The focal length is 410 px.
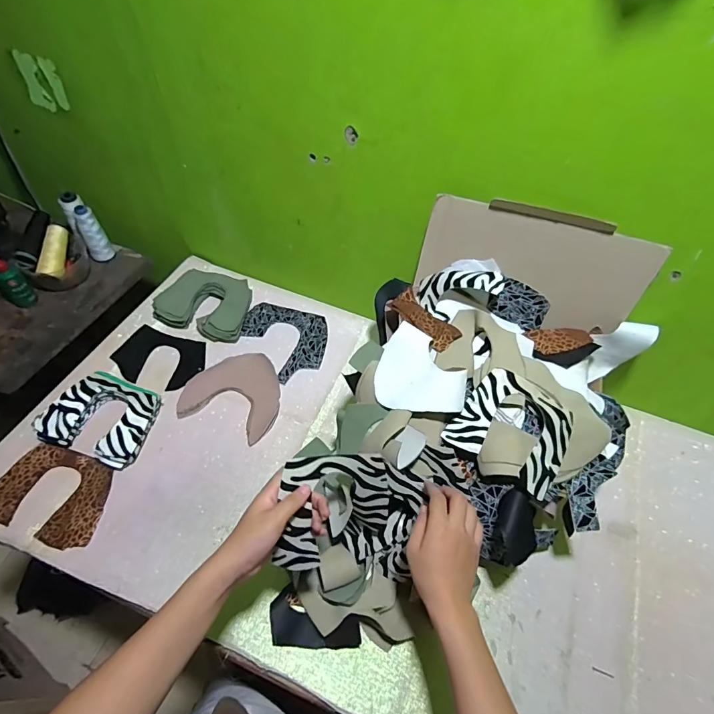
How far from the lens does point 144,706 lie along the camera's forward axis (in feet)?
1.06

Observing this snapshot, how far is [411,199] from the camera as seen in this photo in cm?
63.9

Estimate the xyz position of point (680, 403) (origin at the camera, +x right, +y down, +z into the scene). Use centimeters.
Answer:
(54.5, 8.1, 69.0)

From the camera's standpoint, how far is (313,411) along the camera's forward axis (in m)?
0.71

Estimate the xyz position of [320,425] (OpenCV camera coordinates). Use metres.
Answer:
(-0.061, 0.119, 0.689)

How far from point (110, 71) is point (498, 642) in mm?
1024

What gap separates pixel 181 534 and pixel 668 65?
0.79 meters

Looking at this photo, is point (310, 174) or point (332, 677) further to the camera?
point (310, 174)

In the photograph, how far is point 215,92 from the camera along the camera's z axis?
63.6cm

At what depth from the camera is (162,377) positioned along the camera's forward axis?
0.73 m

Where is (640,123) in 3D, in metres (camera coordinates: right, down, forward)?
(0.305, -0.249, 0.464)

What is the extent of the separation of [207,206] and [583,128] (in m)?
0.63

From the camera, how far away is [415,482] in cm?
50.7

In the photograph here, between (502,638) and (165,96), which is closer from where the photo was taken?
(502,638)

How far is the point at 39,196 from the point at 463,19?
0.92 m

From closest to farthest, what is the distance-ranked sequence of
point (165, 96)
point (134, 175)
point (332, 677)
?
point (332, 677)
point (165, 96)
point (134, 175)

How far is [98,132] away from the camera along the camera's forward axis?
791 millimetres

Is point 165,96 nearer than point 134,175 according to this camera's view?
Yes

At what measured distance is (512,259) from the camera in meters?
0.61

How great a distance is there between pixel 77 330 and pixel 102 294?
0.303ft

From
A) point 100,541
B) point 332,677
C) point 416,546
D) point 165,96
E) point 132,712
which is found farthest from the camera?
point 165,96

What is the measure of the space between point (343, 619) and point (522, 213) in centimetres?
57.5

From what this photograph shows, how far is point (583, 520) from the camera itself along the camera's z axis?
49.3 cm
